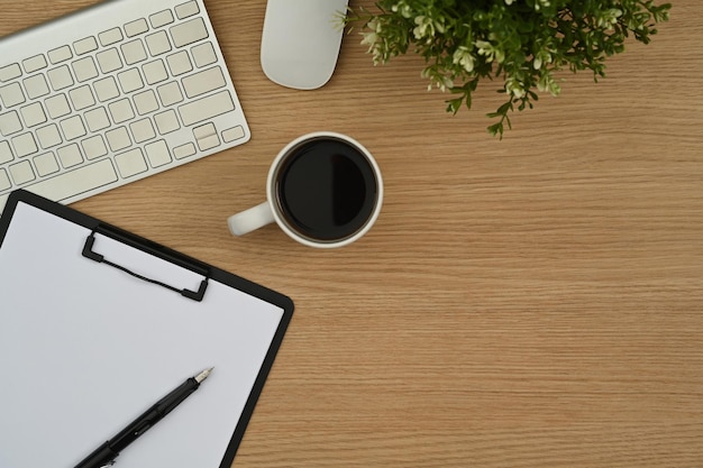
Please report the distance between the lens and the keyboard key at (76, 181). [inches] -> Depth: 30.0 inches.
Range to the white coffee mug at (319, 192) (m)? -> Maybe 0.737 metres.
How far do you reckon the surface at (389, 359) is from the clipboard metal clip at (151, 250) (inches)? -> That's roughly 7.8 inches.
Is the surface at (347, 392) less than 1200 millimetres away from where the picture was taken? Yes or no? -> Yes.
